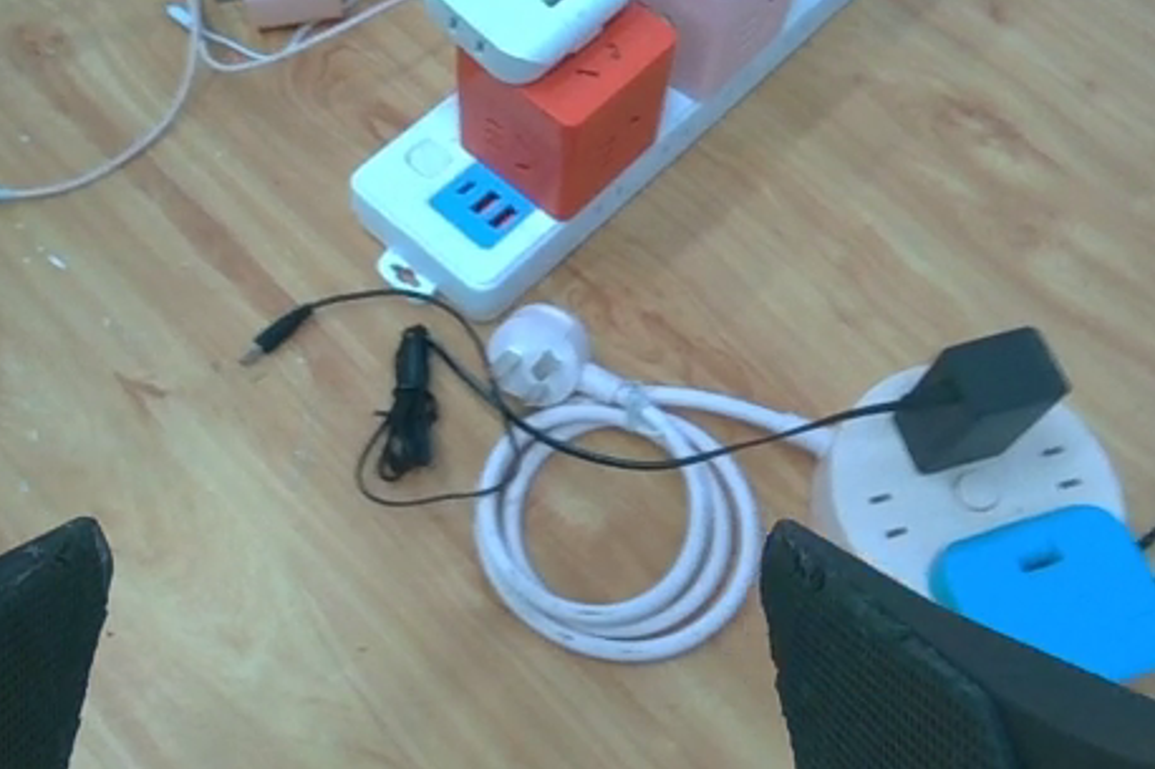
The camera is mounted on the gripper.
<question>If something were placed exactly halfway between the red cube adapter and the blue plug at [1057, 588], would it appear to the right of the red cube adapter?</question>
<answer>yes</answer>
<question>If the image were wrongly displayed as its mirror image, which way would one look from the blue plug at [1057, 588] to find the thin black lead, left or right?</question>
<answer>right</answer>
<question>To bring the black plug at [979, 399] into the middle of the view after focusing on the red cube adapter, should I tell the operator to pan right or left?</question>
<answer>right</answer>
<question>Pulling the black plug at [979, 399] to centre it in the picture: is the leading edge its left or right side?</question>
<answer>left</answer>
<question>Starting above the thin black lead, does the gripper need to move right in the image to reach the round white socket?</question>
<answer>yes</answer>
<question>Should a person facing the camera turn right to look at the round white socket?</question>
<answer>no</answer>
